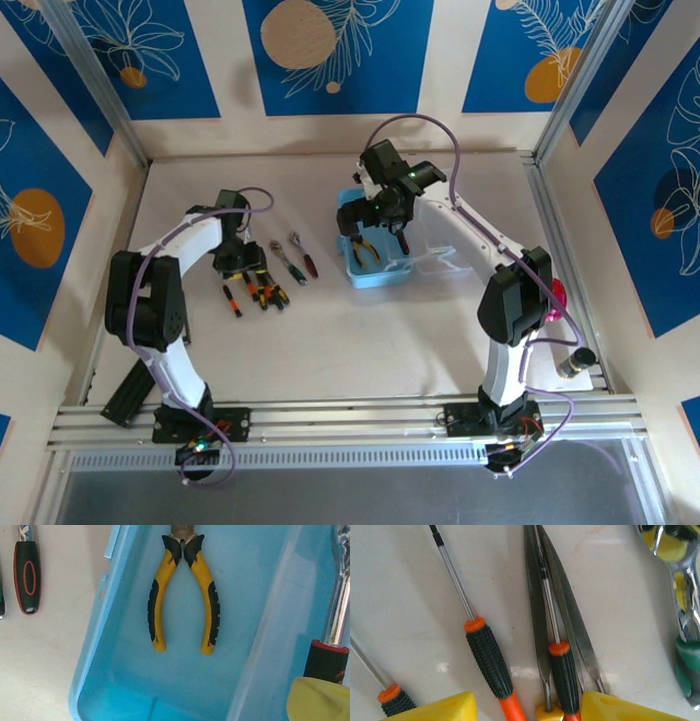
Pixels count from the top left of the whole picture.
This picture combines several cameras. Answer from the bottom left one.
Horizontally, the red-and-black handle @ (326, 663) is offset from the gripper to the right.
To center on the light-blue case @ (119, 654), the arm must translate left.
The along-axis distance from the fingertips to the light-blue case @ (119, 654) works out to 14 cm.
